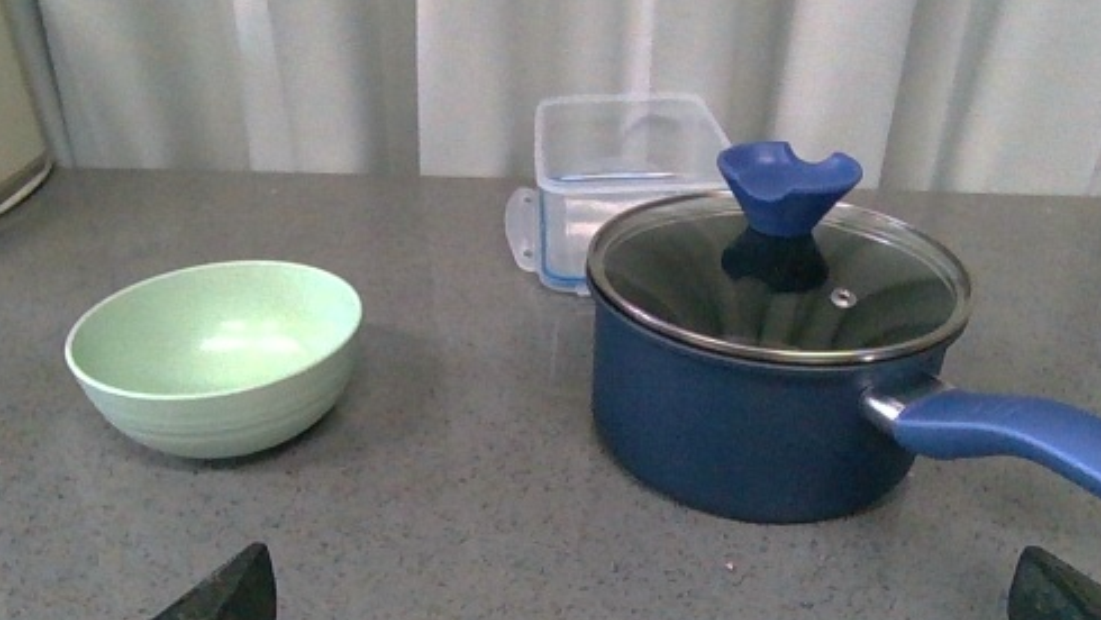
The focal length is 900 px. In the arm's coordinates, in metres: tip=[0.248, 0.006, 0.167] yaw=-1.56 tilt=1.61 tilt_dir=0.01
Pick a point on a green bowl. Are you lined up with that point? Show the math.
Green bowl: at (216, 356)
Spot straight below the gripper: below the image
Error right in the image ≈ -0.192 m
Error up in the image ≈ 0.353 m
Image right, in the arm's axes = (cos(yaw), sin(yaw)) = (cos(-1.56), sin(-1.56)) = (0.011, -1.000)
Image up, in the arm's axes = (-sin(yaw), cos(yaw)) = (1.000, 0.011)
Move = error right * image right + error up * image up = -0.192 * (0.011, -1.000) + 0.353 * (1.000, 0.011) = (0.351, 0.196) m
New position = tip + move = (0.248, 0.006) + (0.351, 0.196) = (0.599, 0.202) m
Length of the move = sqrt(0.351^2 + 0.196^2) = 0.402 m
Lined up (within 0.02 m)? 0.402 >= 0.02, so no
